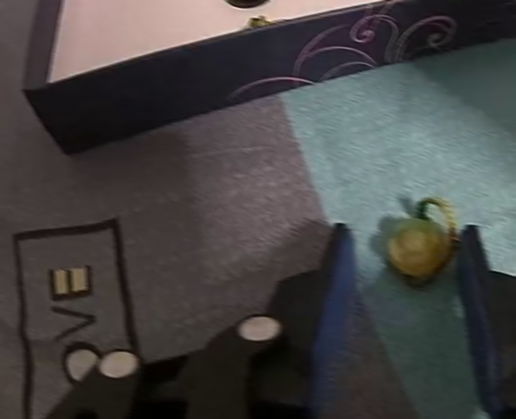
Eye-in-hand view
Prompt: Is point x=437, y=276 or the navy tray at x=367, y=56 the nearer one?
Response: Point x=437, y=276, I think.

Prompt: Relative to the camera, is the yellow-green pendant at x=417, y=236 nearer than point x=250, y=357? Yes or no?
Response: no

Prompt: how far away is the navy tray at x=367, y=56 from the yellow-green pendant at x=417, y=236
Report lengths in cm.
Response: It's about 7 cm.

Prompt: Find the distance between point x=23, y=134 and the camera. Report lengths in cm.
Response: Around 17 cm.

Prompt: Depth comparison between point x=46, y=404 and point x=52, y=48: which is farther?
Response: Point x=52, y=48 is further away.

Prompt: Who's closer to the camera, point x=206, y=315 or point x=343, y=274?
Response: Point x=343, y=274 is nearer.

